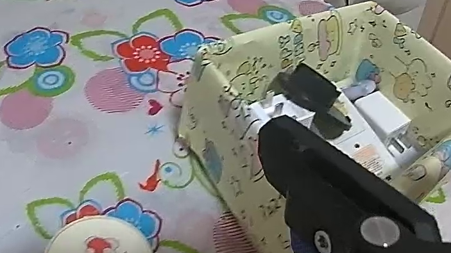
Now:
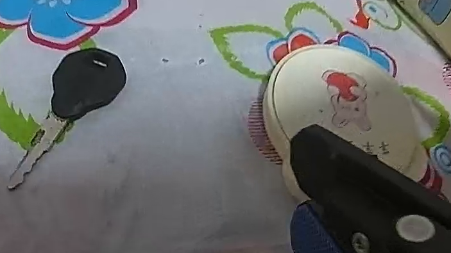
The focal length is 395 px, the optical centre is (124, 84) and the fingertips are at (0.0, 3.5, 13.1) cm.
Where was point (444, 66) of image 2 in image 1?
[221, 216]
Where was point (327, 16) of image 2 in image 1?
[117, 186]
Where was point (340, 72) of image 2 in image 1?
[100, 237]
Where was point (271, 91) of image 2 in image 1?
out of view
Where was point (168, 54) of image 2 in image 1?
out of view
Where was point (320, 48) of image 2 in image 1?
[92, 218]
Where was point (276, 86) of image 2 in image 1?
[50, 250]
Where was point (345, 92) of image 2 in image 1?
out of view
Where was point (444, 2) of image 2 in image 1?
[217, 168]
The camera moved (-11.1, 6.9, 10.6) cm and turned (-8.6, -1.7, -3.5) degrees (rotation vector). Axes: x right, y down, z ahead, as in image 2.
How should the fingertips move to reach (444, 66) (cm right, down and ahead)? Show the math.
Same point in image 1: (221, 216)
Lens distortion: too large to triangulate
Depth ≈ 17.2 cm
Right of the camera ≈ 18.4 cm
Down from the camera ≈ -1.0 cm
From the fingertips = (right, down, depth) − fingertips = (18.4, -1.0, 17.2) − (0.0, 3.5, 13.1) = (18.4, -4.5, 4.1) cm
Between the fingers? no
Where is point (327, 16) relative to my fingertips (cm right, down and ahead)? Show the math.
Same point in image 1: (117, 186)
Lens distortion: too large to triangulate
Depth ≈ 19.8 cm
Right of the camera ≈ 11.3 cm
Down from the camera ≈ -3.8 cm
From the fingertips = (right, down, depth) − fingertips = (11.3, -3.8, 19.8) − (0.0, 3.5, 13.1) = (11.3, -7.3, 6.7) cm
Between the fingers? no
